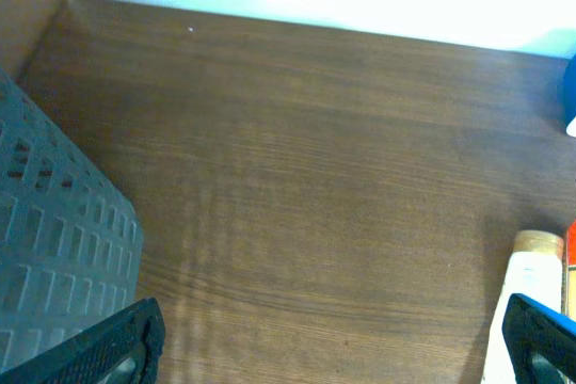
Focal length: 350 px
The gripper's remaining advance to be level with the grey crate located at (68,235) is 6.0 inches.
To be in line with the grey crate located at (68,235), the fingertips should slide 8.1 inches to the left.
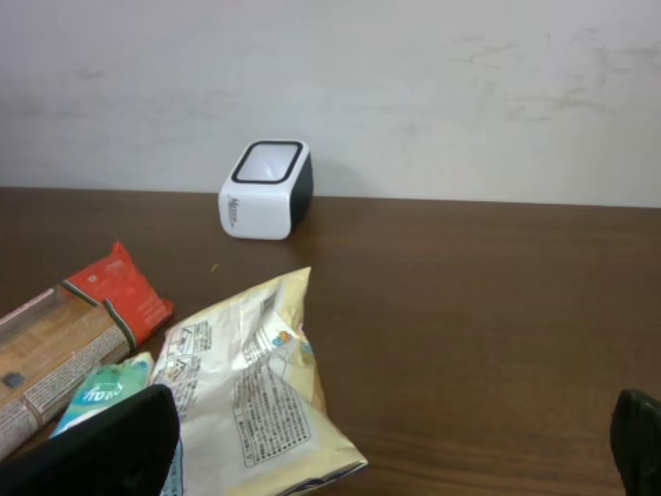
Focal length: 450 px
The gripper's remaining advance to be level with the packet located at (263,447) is 3.6 inches.
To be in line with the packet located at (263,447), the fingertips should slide 2.6 inches to the left.
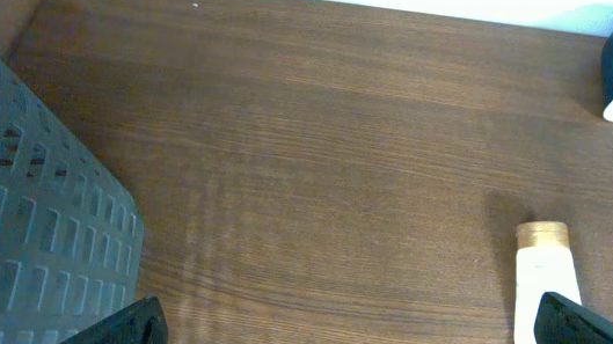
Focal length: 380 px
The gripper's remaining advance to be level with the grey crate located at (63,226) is 6.0 inches.
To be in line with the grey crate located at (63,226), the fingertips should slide 8.1 inches to the left.
